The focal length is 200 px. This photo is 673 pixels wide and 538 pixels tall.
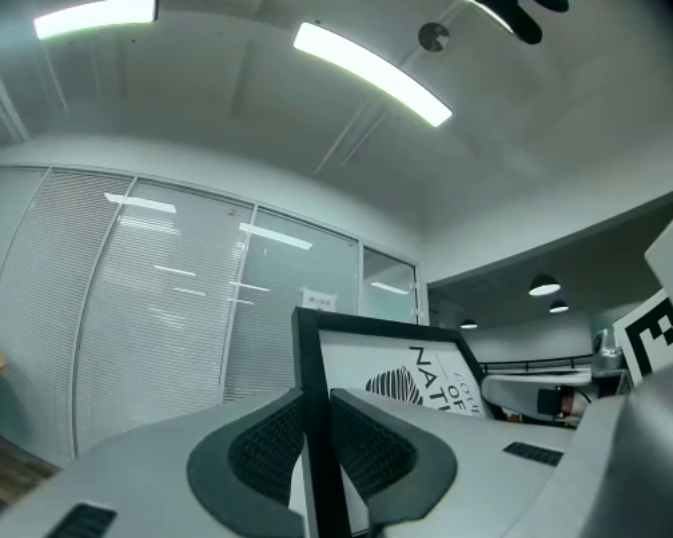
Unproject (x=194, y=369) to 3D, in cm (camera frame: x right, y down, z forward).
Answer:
(-95.5, 66.4, 106.1)

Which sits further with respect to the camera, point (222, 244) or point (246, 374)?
point (222, 244)

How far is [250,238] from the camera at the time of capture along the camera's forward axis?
1593mm

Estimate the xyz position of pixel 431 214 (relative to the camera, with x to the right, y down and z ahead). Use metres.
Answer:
(1.446, -0.843, 2.945)

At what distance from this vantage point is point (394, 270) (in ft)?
8.25

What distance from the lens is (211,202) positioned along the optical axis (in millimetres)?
1508

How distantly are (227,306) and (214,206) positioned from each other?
86.7 centimetres

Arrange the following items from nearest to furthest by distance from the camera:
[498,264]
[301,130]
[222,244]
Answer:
1. [222,244]
2. [498,264]
3. [301,130]

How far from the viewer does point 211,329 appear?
47.82 inches

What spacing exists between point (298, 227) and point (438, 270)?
189.2cm

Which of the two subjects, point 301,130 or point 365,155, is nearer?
point 301,130

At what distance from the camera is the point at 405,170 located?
278.8 centimetres

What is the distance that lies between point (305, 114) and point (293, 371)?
271.7cm

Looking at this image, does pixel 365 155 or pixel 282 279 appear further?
pixel 365 155

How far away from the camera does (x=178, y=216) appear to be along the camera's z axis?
4.329ft

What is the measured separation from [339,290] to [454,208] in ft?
6.67

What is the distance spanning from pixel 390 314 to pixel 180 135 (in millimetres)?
2989

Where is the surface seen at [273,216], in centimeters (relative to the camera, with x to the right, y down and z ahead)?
(-56.9, -48.4, 177.2)

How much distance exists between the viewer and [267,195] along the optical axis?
6.036 feet

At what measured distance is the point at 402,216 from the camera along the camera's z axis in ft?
9.48

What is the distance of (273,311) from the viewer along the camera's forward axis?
59.04 inches

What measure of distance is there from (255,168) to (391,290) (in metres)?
2.01

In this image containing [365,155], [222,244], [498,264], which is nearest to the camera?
[222,244]
